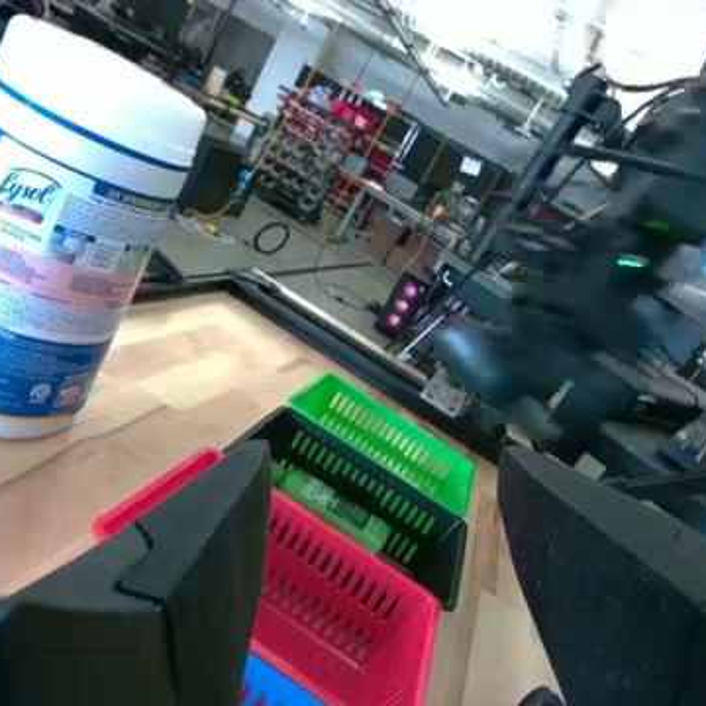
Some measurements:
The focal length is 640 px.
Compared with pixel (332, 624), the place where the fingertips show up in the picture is higher.
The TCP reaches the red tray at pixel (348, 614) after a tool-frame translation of 0.1 cm left, 17.8 cm down and 16.3 cm forward.
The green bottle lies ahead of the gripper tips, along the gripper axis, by 26.0 cm.
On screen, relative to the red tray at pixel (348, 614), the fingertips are higher.
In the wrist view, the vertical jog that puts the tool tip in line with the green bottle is 18.2 cm down.
